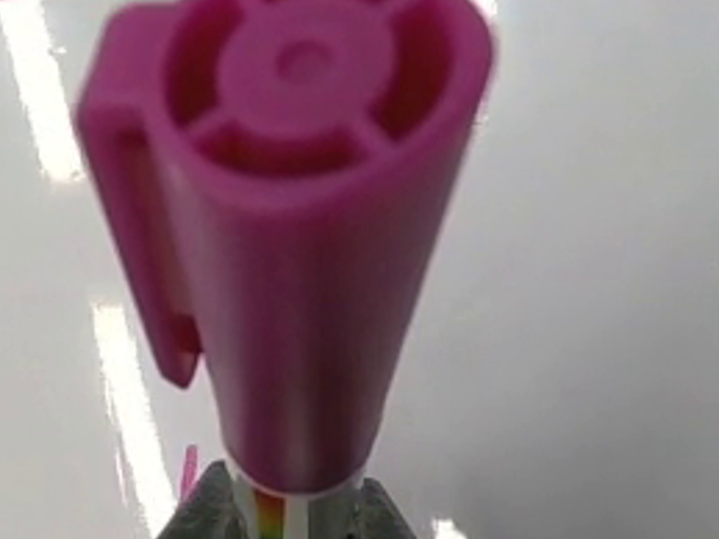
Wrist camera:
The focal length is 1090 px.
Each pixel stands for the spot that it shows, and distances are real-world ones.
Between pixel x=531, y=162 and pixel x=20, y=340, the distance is 9.9 centimeters.
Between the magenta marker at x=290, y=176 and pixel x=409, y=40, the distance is 0.7 centimeters.
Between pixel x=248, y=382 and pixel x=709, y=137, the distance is 11.6 centimeters.
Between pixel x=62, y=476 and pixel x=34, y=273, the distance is 3.8 centimeters.
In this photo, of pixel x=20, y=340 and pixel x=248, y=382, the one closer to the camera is pixel x=248, y=382.
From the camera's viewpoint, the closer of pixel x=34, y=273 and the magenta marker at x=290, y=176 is the magenta marker at x=290, y=176.
